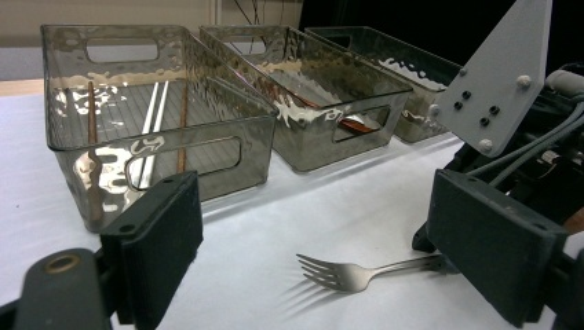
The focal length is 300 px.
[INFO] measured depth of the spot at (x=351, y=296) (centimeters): 20.8
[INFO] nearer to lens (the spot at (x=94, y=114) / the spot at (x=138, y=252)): spot at (x=138, y=252)
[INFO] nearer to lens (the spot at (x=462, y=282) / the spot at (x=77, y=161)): spot at (x=77, y=161)
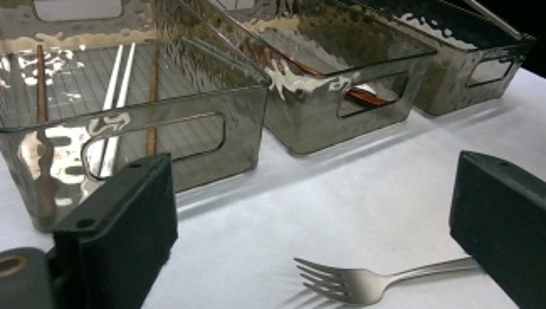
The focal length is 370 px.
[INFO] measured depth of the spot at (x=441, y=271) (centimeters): 23.0
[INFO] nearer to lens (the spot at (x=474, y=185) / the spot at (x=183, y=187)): spot at (x=474, y=185)
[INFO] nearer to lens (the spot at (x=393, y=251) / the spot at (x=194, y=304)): spot at (x=194, y=304)
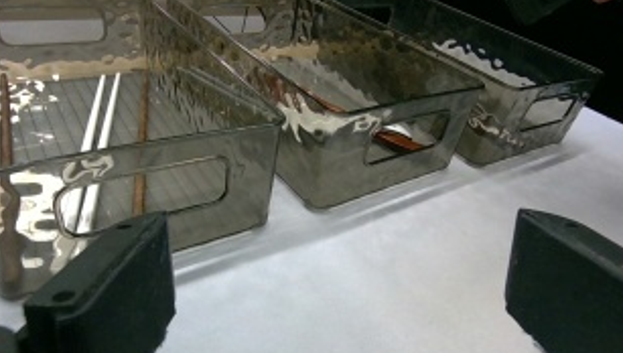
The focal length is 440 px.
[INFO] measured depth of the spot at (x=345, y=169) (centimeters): 29.3
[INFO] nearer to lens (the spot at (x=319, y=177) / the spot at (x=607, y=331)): spot at (x=607, y=331)
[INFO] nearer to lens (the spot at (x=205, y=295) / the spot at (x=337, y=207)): spot at (x=205, y=295)
